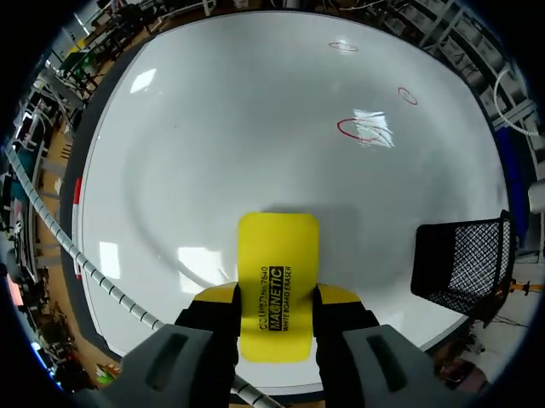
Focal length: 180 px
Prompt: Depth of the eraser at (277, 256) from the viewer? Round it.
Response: About 10 centimeters

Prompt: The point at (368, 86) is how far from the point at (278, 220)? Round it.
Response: About 19 centimeters

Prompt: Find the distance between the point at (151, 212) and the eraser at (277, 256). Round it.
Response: About 12 centimeters

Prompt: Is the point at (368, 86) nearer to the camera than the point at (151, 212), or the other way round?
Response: The point at (151, 212)

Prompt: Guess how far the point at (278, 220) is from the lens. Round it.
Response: About 10 centimeters

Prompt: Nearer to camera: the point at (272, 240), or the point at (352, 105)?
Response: The point at (272, 240)

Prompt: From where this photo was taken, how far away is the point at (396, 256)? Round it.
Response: About 13 centimeters

